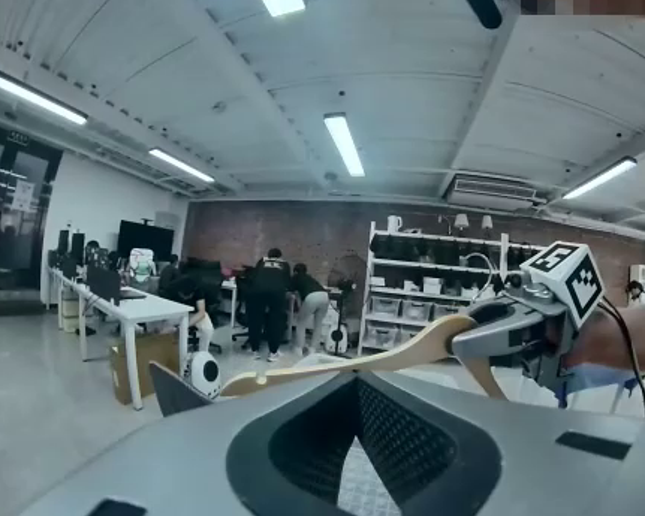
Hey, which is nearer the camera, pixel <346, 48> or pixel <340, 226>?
Closer: pixel <346, 48>

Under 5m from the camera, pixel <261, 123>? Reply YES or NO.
YES.

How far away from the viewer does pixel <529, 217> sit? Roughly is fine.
It's roughly 2.9m from the lens.

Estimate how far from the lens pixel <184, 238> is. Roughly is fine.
That's 5.2m.

